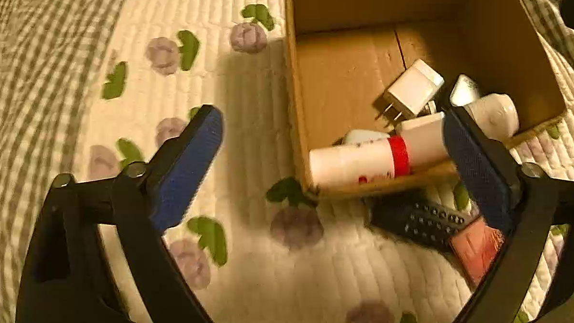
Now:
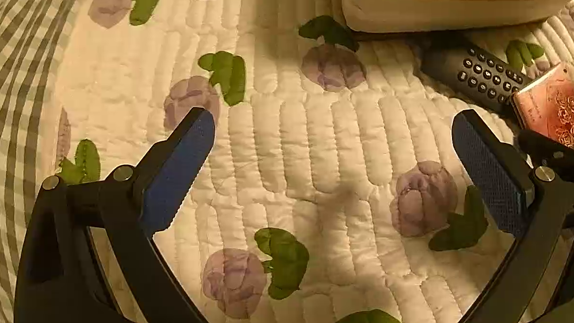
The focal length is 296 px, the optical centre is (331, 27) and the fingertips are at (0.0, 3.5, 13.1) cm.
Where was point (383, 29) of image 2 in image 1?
[339, 198]
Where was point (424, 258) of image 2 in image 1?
out of view
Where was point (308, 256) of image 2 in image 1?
out of view
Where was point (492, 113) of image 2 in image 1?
[432, 251]
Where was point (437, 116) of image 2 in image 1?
[381, 265]
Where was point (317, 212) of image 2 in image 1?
out of view
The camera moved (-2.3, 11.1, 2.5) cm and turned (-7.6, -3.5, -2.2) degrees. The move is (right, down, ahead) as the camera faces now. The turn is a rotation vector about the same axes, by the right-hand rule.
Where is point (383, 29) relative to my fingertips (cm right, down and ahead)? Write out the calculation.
Same point in image 1: (339, 198)
Lens distortion: too large to triangulate
Estimated depth ≈ 20.6 cm
Right of the camera = (x − centre x) × depth / focal length = (383 − 331) × 20.6 / 296 = 3.6 cm
Down from the camera = (y − centre y) × depth / focal length = (29 − 27) × 20.6 / 296 = 0.1 cm
From the fingertips = (right, down, depth) − fingertips = (3.6, 0.1, 20.6) − (0.0, 3.5, 13.1) = (3.6, -3.4, 7.5) cm
Would closing now pinch that exact spot? no
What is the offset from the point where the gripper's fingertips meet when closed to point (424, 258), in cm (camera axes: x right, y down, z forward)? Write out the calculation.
Same point in image 1: out of view, so can't triangulate
Estimated depth ≈ 12.6 cm
Right of the camera ≈ 5.4 cm
Down from the camera ≈ 13.3 cm
From the fingertips = (right, down, depth) − fingertips = (5.4, 13.3, 12.6) − (0.0, 3.5, 13.1) = (5.4, 9.8, -0.5) cm
Would closing now pinch that exact spot? no
